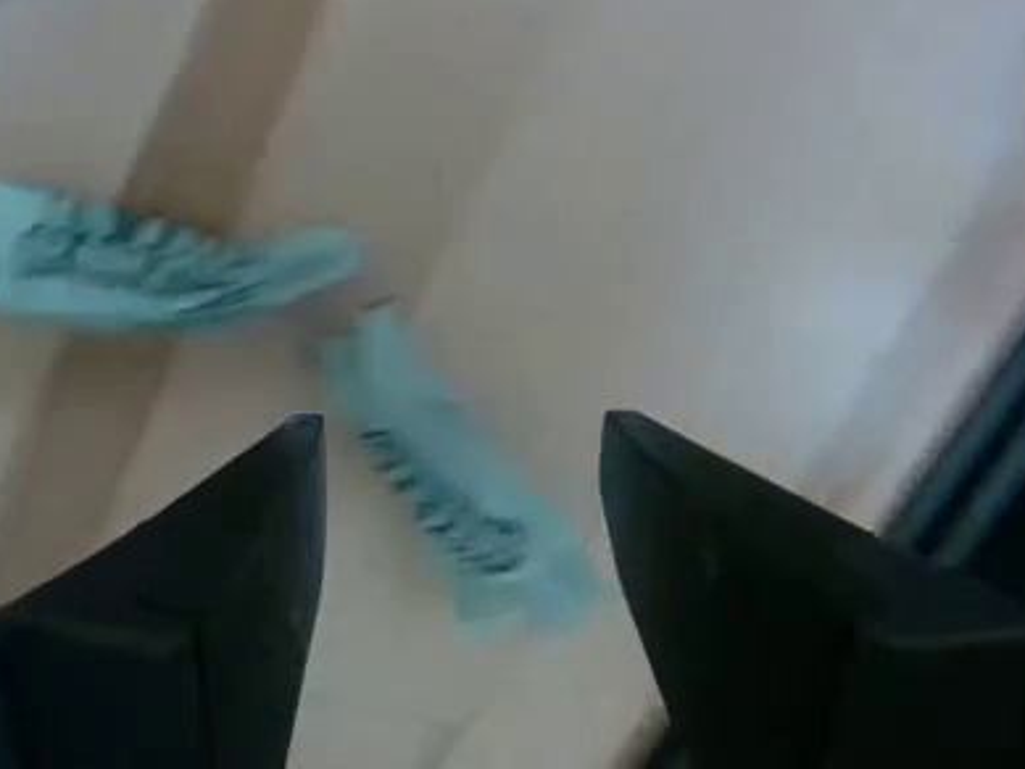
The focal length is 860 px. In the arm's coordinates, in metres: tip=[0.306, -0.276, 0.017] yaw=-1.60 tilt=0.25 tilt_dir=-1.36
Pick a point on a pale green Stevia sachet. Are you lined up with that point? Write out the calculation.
Pale green Stevia sachet: at (451, 496)
Where the gripper would land: (428, 392)
Offset right in the image: about 0.003 m
Offset up in the image: about -0.017 m
Image right, in the arm's axes = (cos(yaw), sin(yaw)) = (cos(-1.60), sin(-1.60)) = (-0.029, -1.000)
Image up, in the arm's axes = (-sin(yaw), cos(yaw)) = (1.000, -0.029)
Move = offset right * image right + offset up * image up = 0.003 * (-0.029, -1.000) + (-0.017) * (1.000, -0.029) = (-0.017, -0.003) m
New position = tip + move = (0.306, -0.276) + (-0.017, -0.003) = (0.289, -0.279) m
Length of the move = sqrt((-0.017)^2 + (-0.003)^2) = 0.017 m
Lined up (within 0.02 m)? 0.017 < 0.02, so yes
